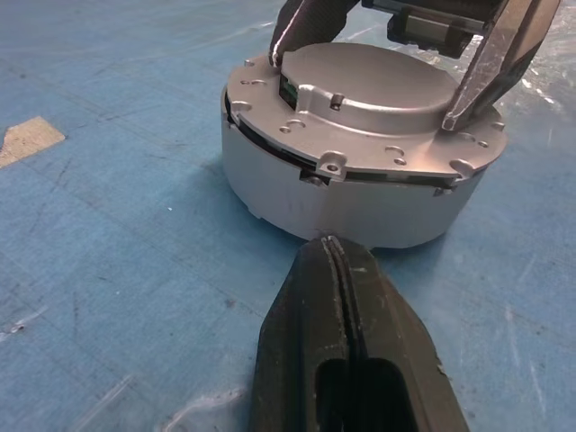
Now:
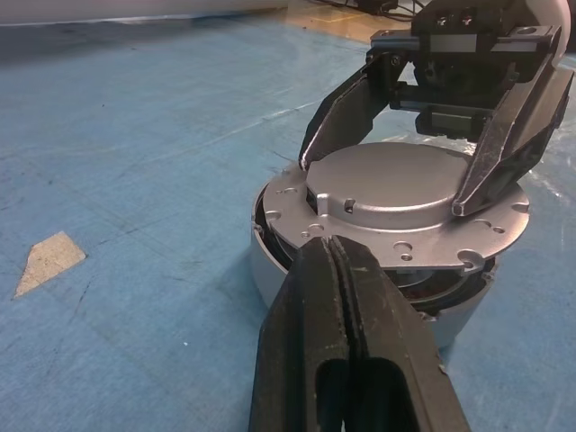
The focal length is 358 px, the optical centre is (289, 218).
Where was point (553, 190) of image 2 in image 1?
[545, 96]
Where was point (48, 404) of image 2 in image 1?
[33, 254]
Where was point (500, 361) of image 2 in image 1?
[481, 229]
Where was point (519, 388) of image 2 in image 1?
[497, 250]
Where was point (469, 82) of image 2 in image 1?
out of view
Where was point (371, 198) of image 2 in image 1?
moved
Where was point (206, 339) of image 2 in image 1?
[190, 205]
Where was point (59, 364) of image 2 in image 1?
[43, 224]
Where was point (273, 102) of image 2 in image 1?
[260, 14]
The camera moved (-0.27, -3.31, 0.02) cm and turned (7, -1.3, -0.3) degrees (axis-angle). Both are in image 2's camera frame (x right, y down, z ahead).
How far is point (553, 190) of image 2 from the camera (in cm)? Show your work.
Match in image 1: (545, 96)
Lens distortion: small
Without the rotation = (545, 96) rotated by (-7, 1.3, 0.3) degrees = (549, 143)
Disparity in y = 143 − 190 = -47 px
Pixels from centre = 143 − 218 = -75 px
Depth = (focal length × move down − pixels from centre × move ahead) / disparity = (358 × (-3.31) − (-75) × 0.02) / (-47) = (-1184.98 − (-1.5)) / (-47) = -1183.48 / (-47) = 25.2 cm
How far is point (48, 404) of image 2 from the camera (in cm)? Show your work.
Match in image 1: (33, 254)
Lens distortion: small
Without the rotation = (33, 254) rotated by (-7, 1.3, 0.3) degrees = (40, 297)
Disparity in y = 297 − 404 = -107 px
Pixels from centre = 297 − 218 = 79 px
Depth = (focal length × move down − pixels from centre × move ahead) / disparity = (358 × (-3.31) − 79 × 0.02) / (-107) = (-1184.98 − 1.58) / (-107) = -1186.56 / (-107) = 11.1 cm
